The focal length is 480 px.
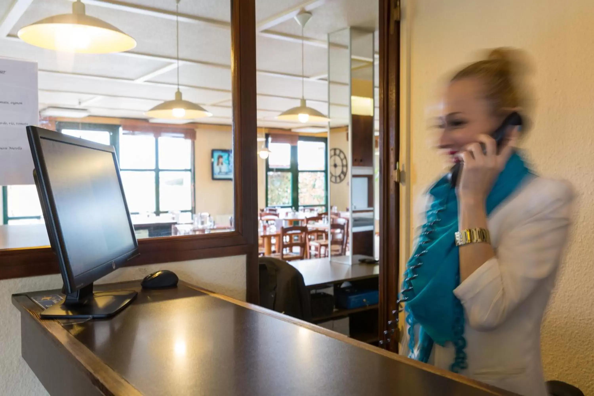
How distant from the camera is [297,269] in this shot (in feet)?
9.31

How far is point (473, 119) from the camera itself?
1060 mm

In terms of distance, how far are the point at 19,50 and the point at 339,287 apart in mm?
2542

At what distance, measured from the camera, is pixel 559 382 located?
1.39 meters

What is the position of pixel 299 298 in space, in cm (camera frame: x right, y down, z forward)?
(1, 54, 257)

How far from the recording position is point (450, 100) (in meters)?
1.09

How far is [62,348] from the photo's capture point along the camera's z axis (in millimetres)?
961

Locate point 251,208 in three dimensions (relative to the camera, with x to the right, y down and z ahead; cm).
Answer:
(-18, 4, 191)

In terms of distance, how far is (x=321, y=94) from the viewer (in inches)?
277

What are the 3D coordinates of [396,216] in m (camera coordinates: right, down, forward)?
(0.53, 0.10, 2.54)

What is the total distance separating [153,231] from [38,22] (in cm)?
86

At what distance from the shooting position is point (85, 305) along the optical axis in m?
1.22

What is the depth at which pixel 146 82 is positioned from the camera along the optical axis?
196 inches

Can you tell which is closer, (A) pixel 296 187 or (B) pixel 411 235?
(B) pixel 411 235

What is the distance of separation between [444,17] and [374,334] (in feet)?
7.32

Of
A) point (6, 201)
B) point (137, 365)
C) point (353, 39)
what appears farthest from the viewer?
point (353, 39)

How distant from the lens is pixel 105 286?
152 centimetres

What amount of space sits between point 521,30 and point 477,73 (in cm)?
113

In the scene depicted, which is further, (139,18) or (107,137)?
(139,18)

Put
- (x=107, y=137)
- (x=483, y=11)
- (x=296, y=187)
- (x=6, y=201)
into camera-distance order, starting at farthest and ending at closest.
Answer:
(x=296, y=187), (x=483, y=11), (x=107, y=137), (x=6, y=201)

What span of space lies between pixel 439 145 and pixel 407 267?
337mm

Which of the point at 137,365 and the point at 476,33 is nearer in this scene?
the point at 137,365

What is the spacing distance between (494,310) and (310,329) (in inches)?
15.6
